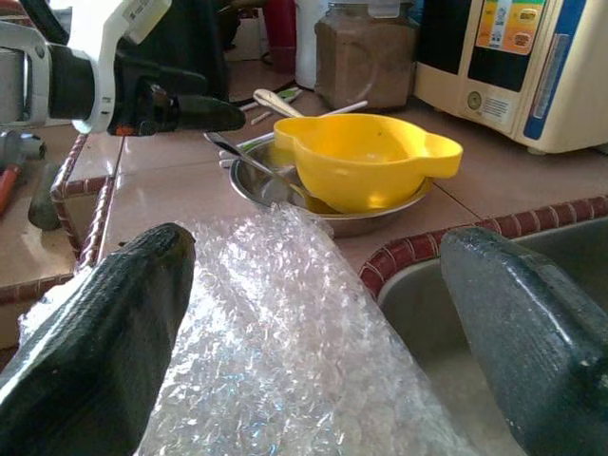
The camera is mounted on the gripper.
Q: camera to the spot at [309, 335] longer than camera to the spot at [379, 98]?
A: no
Q: camera to the spot at [81, 77] longer than camera to the spot at [349, 444]?
A: yes
Q: camera to the spot at [345, 102] longer than camera to the spot at [263, 28]?
A: no
Q: At what distance from the camera does the spot at [494, 301] appear? Give it in centimetres. Just the number.
A: 7.5
Q: how far between the spot at [349, 444] and the spot at [494, 301]
Give it in centimetres. Just the number.
A: 7.7
